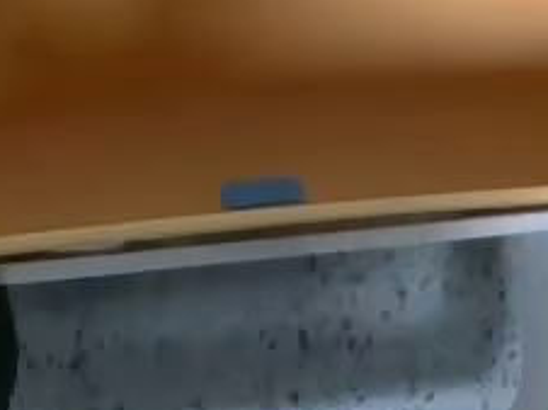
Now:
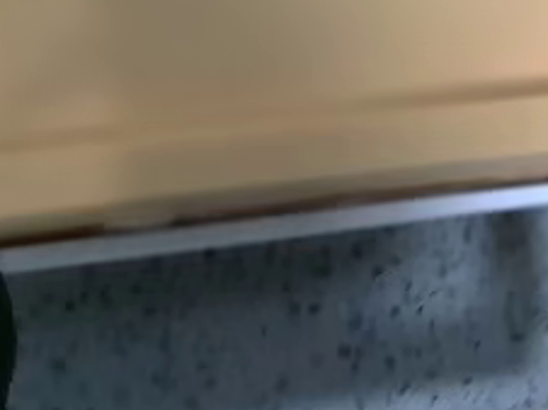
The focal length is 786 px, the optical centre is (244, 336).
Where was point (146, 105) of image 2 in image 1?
out of view
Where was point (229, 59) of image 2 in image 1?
out of view
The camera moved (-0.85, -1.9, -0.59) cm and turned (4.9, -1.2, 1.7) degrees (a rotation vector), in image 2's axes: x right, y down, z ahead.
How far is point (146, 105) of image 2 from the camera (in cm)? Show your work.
In image 1: out of view, so can't triangulate
Depth: about 10.3 cm
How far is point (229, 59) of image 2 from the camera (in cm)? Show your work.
In image 1: out of view, so can't triangulate
Depth: about 10.5 cm
